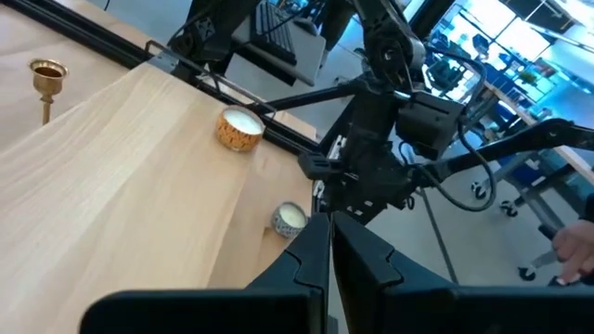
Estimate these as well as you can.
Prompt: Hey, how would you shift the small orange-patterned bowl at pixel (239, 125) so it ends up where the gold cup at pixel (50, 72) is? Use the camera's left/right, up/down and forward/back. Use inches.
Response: left 8, up 2, back 2

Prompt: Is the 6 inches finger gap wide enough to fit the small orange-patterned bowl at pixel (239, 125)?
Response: yes

